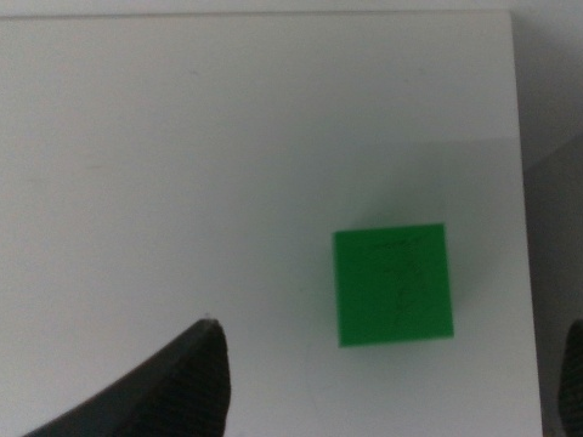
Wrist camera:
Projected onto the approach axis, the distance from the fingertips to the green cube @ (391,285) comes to 0.11m.
